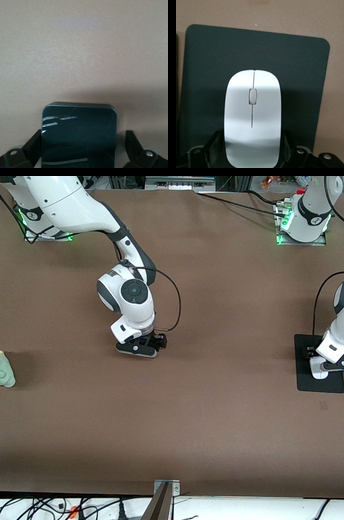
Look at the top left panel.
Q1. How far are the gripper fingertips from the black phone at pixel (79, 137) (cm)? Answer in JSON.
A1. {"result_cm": 3.4}

